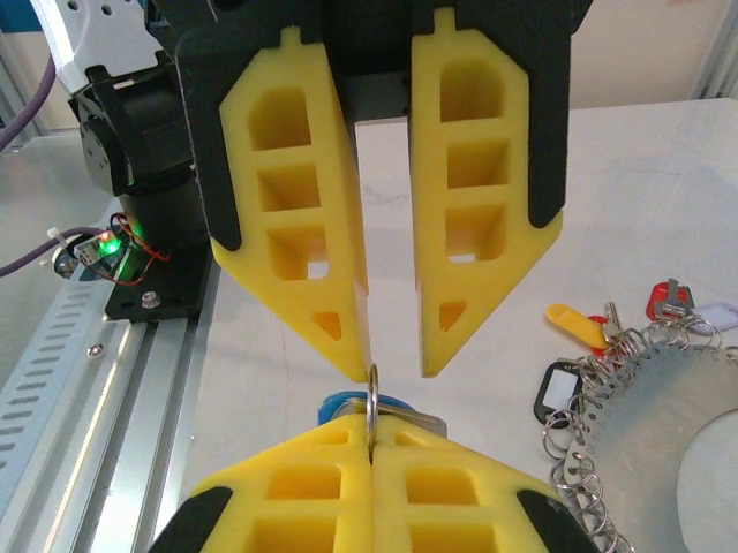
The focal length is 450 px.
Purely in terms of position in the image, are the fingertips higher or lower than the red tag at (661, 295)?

In the image, the fingertips appear lower than the red tag at (661, 295).

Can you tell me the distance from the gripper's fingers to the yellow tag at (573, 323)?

The straight-line distance between the gripper tips and the yellow tag at (573, 323) is 0.258m.

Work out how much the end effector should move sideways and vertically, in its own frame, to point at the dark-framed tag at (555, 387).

The alignment correction needed for the dark-framed tag at (555, 387) in the gripper's own frame is 0.112m to the right and 0.112m down.

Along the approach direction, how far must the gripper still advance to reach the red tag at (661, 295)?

The fingertips would come level with the red tag at (661, 295) after a forward move of 0.226m.

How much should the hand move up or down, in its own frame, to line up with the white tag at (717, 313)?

The up/down offset of the white tag at (717, 313) from the tool axis, in the end effector's frame, is 0.096m down.

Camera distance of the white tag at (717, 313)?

The white tag at (717, 313) has a depth from the camera of 0.321m.

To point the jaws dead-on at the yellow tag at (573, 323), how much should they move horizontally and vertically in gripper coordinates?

In the tool frame, pointing the fingers straight at the yellow tag at (573, 323) calls for a shift of 0.139m to the right and 0.096m down.

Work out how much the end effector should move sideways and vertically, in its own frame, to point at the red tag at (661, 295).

The in-plane displacement from the gripper axis to the red tag at (661, 295) amounts to 0.215m to the right and 0.091m down.

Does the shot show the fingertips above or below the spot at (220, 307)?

The fingertips appear below the spot at (220, 307) in the shot.

